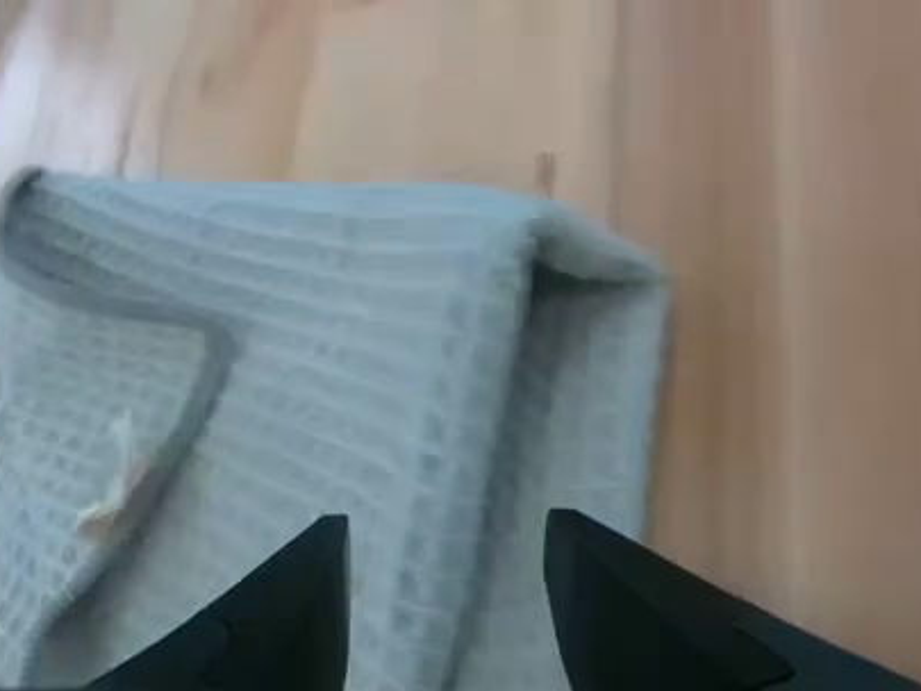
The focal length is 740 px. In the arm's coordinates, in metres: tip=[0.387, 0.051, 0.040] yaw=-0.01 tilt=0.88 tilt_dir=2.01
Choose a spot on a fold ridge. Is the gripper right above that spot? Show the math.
Fold ridge: at (437, 560)
Going straight down, the gripper lands at: (531, 594)
Error right in the picture ≈ -0.014 m
Error up in the picture ≈ 0.006 m
Picture right, in the arm's axes = (cos(yaw), sin(yaw)) = (cos(-0.01), sin(-0.01)) = (1.000, -0.010)
Picture up, in the arm's axes = (-sin(yaw), cos(yaw)) = (0.010, 1.000)
Move = error right * picture right + error up * picture up = -0.014 * (1.000, -0.010) + 0.006 * (0.010, 1.000) = (-0.014, 0.006) m
Target = tip + move = (0.387, 0.051) + (-0.014, 0.006) = (0.373, 0.057) m
Distance to move = sqrt((-0.014)^2 + 0.006^2) = 0.015 m
Lined up (within 0.02 m)? 0.015 < 0.02, so yes
